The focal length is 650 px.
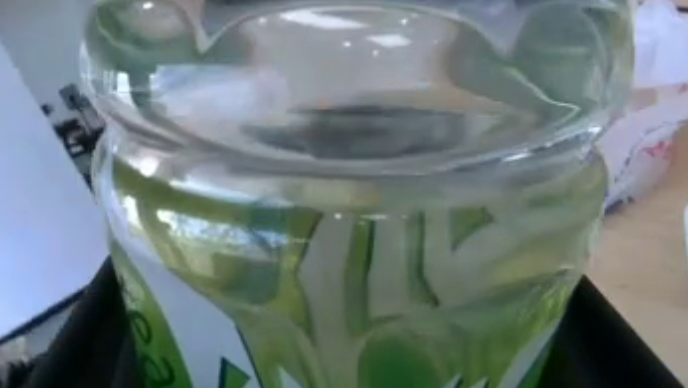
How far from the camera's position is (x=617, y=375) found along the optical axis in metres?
0.087

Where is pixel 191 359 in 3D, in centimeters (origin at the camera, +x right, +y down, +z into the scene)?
(-1.9, 2.1, 7.8)

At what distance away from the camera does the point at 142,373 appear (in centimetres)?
8.5

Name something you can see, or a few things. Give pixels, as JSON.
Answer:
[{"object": "green-label bottle", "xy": [356, 265]}]

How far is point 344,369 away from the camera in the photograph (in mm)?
76

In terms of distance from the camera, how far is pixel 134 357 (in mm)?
86

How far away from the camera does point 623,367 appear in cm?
8.8

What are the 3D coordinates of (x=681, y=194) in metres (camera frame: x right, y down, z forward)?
(0.247, 0.001, 0.503)

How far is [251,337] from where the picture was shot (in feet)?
0.246

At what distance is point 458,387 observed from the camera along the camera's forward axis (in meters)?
0.080

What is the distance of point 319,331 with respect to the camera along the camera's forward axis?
0.074 m

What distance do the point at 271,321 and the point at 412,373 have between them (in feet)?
0.060
